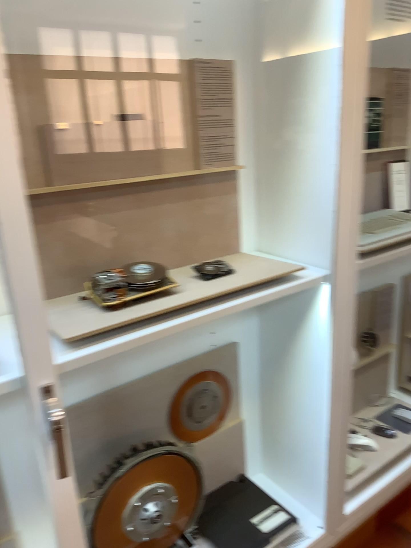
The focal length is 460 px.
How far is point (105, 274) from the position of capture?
112cm

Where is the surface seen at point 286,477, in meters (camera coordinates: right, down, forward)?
(0.32, 0.81, 1.76)

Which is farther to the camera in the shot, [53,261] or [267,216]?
[267,216]

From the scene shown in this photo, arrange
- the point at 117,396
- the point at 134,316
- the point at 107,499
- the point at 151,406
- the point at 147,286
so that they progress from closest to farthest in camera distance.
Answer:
1. the point at 134,316
2. the point at 147,286
3. the point at 107,499
4. the point at 117,396
5. the point at 151,406

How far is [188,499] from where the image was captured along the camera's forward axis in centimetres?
147

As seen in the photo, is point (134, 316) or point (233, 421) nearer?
point (134, 316)

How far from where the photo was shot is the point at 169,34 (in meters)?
1.27

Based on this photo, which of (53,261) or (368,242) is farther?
(368,242)

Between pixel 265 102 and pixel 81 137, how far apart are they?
606 mm

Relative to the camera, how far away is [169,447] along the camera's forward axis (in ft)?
4.73

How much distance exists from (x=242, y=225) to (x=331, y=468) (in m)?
0.89

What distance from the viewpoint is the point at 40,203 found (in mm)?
1161

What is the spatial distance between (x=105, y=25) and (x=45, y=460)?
3.42 feet

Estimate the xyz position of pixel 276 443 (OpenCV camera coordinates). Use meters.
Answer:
(0.28, 0.69, 1.80)

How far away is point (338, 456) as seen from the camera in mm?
1560

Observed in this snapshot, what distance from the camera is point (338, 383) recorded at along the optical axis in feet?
4.74

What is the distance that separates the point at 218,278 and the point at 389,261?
2.25 feet

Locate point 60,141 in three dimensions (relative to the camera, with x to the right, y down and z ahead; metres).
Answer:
(-0.37, -0.32, 1.15)

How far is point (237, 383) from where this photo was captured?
5.64ft

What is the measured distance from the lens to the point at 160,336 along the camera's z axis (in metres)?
1.09

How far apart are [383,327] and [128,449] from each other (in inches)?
49.8

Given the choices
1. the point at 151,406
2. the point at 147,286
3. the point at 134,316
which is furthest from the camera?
the point at 151,406

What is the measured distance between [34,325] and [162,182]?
0.64 metres
